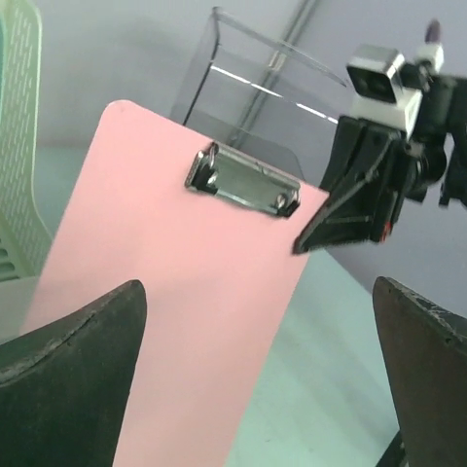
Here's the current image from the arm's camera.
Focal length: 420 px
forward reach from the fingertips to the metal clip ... 99 millimeters.
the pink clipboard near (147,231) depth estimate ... 224 millimeters.
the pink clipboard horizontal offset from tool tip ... 60 millimeters left.
